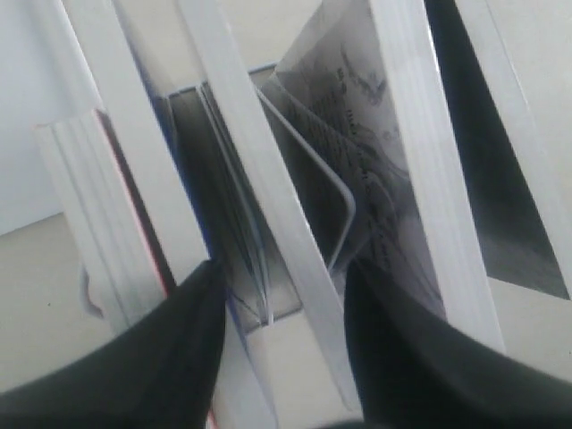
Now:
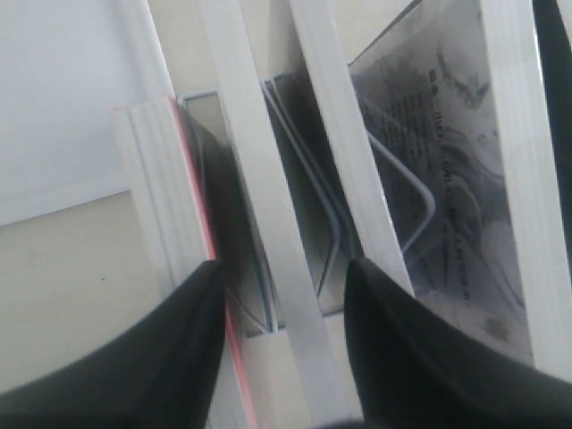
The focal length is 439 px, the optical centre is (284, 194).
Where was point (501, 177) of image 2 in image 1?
[407, 173]
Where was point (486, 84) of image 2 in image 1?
[383, 80]
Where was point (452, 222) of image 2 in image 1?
[374, 218]
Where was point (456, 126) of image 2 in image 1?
[365, 124]
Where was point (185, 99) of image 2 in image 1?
hidden
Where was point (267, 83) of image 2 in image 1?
[201, 88]
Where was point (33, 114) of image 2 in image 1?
out of view
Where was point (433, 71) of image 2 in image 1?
[340, 70]
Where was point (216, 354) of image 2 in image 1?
on the gripper
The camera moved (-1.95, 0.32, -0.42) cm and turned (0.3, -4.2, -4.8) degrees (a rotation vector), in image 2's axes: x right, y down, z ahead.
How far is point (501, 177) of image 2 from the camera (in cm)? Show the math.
Same point in image 1: (407, 173)
Lens distortion: small
Without the rotation = (407, 173) rotated by (-0.3, 4.2, 4.8) degrees = (444, 187)
Shift in x = 444 − 501 = -57 px
Pixels from centre = 444 − 284 = 160 px
Depth = (focal length × move right − pixels from centre × move ahead) ÷ shift = (439 × (-1.95) − 160 × (-0.42)) ÷ (-57) = (-856.05 − (-67.2)) ÷ (-57) = -788.85 ÷ (-57) = 13.8 cm
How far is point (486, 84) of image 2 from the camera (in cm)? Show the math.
Same point in image 1: (383, 80)
Lens distortion: small
Without the rotation = (383, 80) rotated by (-0.3, 4.2, 4.8) degrees = (427, 90)
Shift in x = 427 − 486 = -59 px
Pixels from centre = 427 − 284 = 143 px
Depth = (focal length × move right − pixels from centre × move ahead) ÷ shift = (439 × (-1.95) − 143 × (-0.42)) ÷ (-59) = (-856.05 − (-60.06)) ÷ (-59) = -795.99 ÷ (-59) = 13.5 cm
